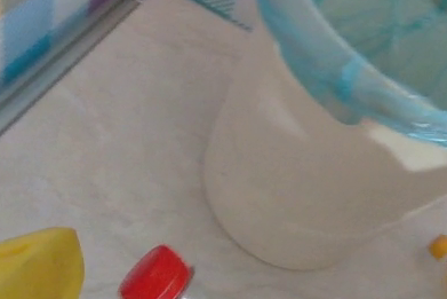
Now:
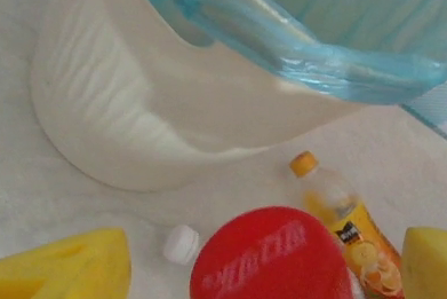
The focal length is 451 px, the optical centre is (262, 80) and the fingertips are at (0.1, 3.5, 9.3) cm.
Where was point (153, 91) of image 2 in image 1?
[313, 165]
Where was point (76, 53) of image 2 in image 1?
[249, 146]
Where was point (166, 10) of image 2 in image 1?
[326, 101]
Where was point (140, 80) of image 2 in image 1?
[302, 159]
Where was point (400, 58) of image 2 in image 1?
out of view
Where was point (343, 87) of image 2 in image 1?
out of view
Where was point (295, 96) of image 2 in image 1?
[427, 155]
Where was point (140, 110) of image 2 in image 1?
[301, 185]
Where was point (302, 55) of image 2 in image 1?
[429, 120]
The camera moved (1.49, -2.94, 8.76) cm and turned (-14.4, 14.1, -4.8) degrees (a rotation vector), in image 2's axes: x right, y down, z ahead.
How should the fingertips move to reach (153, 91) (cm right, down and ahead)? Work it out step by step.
Match in image 1: (313, 165)
Lens distortion: small
Without the rotation = (313, 165) rotated by (14.4, -14.1, 4.8) degrees = (199, 50)
Shift in x = 199 - 153 = 46 px
Pixels from centre = 199 - 262 = -63 px
Depth = (focal length * move right - pixels from centre * move ahead) / shift = (451 * 1.49 - (-63) * 8.76) / 46 = (671.99 - (-551.88)) / 46 = 1223.87 / 46 = 26.6 cm
Right of the camera = (x - centre x) * depth / focal length = (153 - 262) * 26.6 / 451 = -6.4 cm
Down from the camera = (y - centre y) * depth / focal length = (91 - 80) * 26.6 / 451 = 0.6 cm
From the fingertips = (right, down, depth) - fingertips = (-6.4, 0.6, 26.6) - (0.1, 3.5, 9.3) = (-6.5, -2.9, 17.3) cm
Between the fingers? no
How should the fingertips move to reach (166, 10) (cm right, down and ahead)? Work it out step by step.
Match in image 1: (326, 101)
Lens distortion: small
Without the rotation = (326, 101) rotated by (14.4, -14.1, 4.8) degrees = (217, -13)
Shift in x = 217 - 166 = 51 px
Pixels from centre = 217 - 262 = -45 px
Depth = (focal length * move right - pixels from centre * move ahead) / shift = (451 * 1.49 - (-45) * 8.76) / 51 = (671.99 - (-394.2)) / 51 = 1066.19 / 51 = 20.9 cm
Right of the camera = (x - centre x) * depth / focal length = (166 - 262) * 20.9 / 451 = -4.4 cm
Down from the camera = (y - centre y) * depth / focal length = (10 - 80) * 20.9 / 451 = -3.2 cm
From the fingertips = (right, down, depth) - fingertips = (-4.4, -3.2, 20.9) - (0.1, 3.5, 9.3) = (-4.5, -6.7, 11.6) cm
Between the fingers? no
